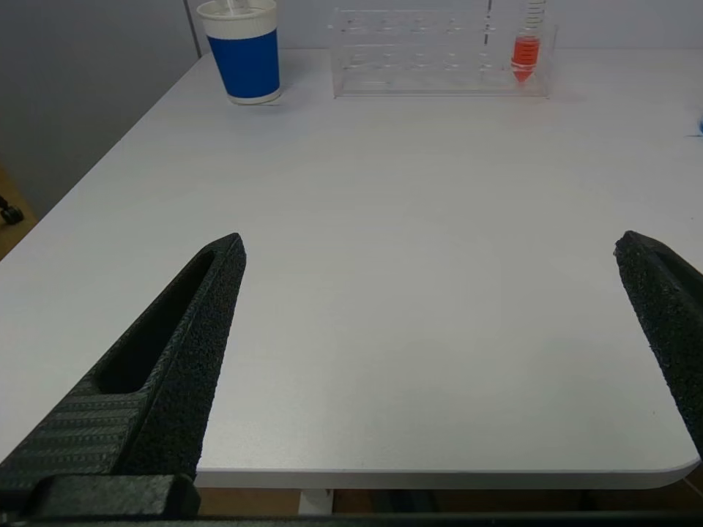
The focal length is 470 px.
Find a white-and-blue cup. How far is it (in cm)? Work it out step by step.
Position in the image: (241, 31)
Endpoints: (213, 53), (277, 50)
Size in pixels = √((277 − 213)² + (53 − 50)²) = 64 px
Physical size ≈ 6.4 cm
Distance = focal length × physical size / size in pixels = 470 × 6.4 / 64 = 47.0 cm
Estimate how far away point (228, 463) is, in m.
0.211
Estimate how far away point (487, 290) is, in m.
0.293
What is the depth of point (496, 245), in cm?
32.6
